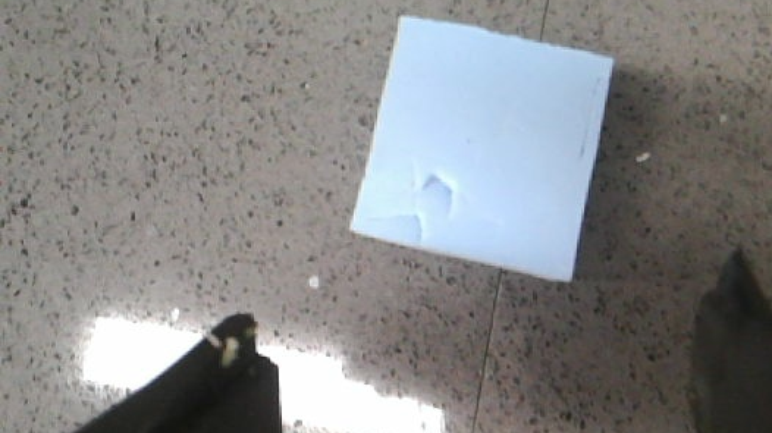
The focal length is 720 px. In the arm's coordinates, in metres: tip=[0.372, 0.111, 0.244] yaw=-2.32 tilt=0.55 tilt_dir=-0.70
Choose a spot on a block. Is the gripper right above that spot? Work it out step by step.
Block: pixel (480, 159)
Going straight down, the gripper lands at: (494, 331)
Error right in the picture ~ -0.001 m
Error up in the picture ~ 0.047 m
Picture right, in the arm's axes = (cos(yaw), sin(yaw)) = (cos(-2.32), sin(-2.32)) = (-0.681, -0.732)
Picture up, in the arm's axes = (-sin(yaw), cos(yaw)) = (0.732, -0.681)
Move = error right * picture right + error up * picture up = -0.001 * (-0.681, -0.732) + 0.047 * (0.732, -0.681) = (0.035, -0.031) m
Goal = tip + move = (0.372, 0.111) + (0.035, -0.031) = (0.407, 0.080) m
Distance to move = sqrt(0.035**2 + (-0.031)**2) = 0.047 m
Lined up (within 0.02 m)? 0.047 >= 0.02, so no
